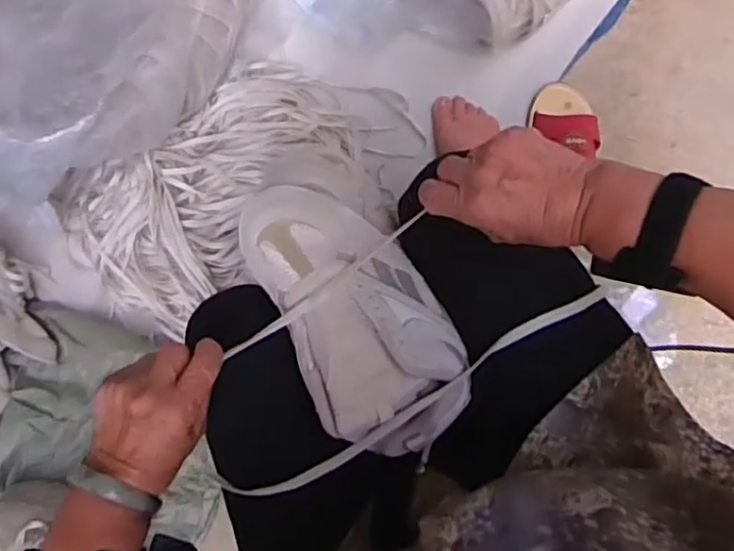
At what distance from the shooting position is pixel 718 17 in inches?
35.32

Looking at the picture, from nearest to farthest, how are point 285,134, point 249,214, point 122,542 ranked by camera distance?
point 122,542
point 249,214
point 285,134

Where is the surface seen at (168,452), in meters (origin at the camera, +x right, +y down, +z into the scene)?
(-0.133, 0.118, 0.442)

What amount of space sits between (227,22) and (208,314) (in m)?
0.443

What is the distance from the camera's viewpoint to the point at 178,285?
2.914ft

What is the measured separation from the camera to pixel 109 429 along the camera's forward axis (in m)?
0.441

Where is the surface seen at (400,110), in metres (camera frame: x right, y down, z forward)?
(0.047, -0.229, 0.921)

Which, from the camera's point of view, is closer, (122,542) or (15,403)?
(122,542)

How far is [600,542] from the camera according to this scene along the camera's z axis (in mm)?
295

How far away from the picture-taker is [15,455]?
0.964 meters

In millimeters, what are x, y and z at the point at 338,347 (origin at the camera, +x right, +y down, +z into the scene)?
(-21, 52, 480)

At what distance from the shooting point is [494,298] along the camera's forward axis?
0.773 m

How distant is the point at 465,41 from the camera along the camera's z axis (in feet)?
2.958

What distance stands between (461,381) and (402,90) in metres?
0.541

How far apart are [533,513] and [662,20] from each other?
0.809 meters

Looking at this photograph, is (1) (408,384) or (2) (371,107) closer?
(1) (408,384)

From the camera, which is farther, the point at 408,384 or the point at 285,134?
the point at 285,134

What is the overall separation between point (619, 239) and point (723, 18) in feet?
2.253

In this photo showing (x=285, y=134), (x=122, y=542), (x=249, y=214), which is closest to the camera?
(x=122, y=542)

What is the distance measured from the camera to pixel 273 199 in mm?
510

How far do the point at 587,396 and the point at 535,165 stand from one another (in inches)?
6.80

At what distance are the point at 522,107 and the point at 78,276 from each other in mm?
677

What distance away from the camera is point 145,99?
2.495 ft
